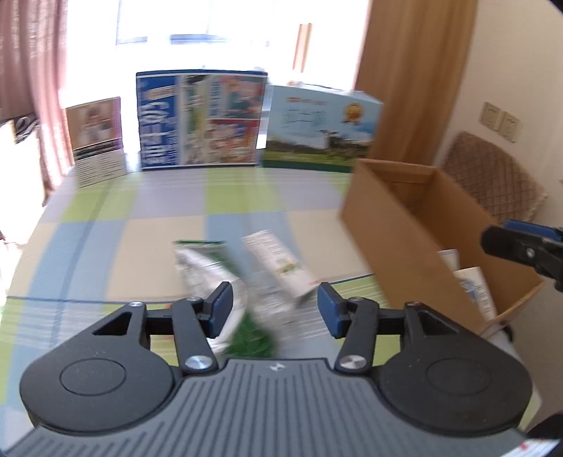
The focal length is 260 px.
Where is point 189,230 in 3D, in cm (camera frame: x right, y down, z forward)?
(-14.4, 1.2, 41.9)

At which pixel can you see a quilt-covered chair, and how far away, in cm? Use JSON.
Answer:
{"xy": [493, 175], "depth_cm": 63.8}

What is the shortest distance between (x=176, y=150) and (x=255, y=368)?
552 millimetres

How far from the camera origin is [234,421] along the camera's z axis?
1.61 inches

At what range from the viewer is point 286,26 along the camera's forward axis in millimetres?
969

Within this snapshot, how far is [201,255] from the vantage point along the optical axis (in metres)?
0.33

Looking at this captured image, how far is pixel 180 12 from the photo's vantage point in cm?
190.2

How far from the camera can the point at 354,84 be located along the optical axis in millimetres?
645

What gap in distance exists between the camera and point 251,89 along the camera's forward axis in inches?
19.24

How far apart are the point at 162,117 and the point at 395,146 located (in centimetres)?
75.4

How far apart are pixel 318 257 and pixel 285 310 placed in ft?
0.46

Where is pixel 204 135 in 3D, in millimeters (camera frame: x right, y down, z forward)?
(-155, -189, 526)

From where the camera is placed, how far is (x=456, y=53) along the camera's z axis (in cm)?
63.2

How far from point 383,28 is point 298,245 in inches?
25.75

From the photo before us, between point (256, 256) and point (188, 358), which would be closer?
point (188, 358)

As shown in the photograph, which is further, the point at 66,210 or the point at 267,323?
the point at 66,210

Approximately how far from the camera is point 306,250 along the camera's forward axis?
0.42 m

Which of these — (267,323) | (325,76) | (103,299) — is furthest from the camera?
(325,76)
